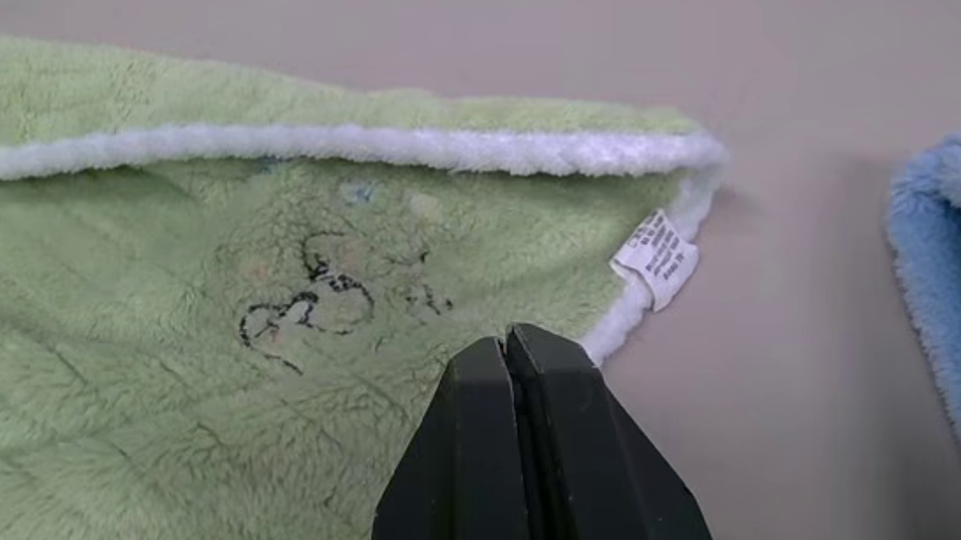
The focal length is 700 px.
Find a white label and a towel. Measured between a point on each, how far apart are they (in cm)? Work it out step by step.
White label: at (655, 254), depth ≈ 15.8 cm
Towel: at (187, 285), depth ≈ 15.5 cm
Gap in the image plane ≈ 10.6 cm
Depth gap = 15.8 - 15.5 = 0.3 cm
Total distance = √(gap in the image plane² + depth gap²) = √(10.6² + 0.3²) = 10.6 cm
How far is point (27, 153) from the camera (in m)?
0.171
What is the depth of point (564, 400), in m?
0.072
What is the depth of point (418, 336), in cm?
14.3
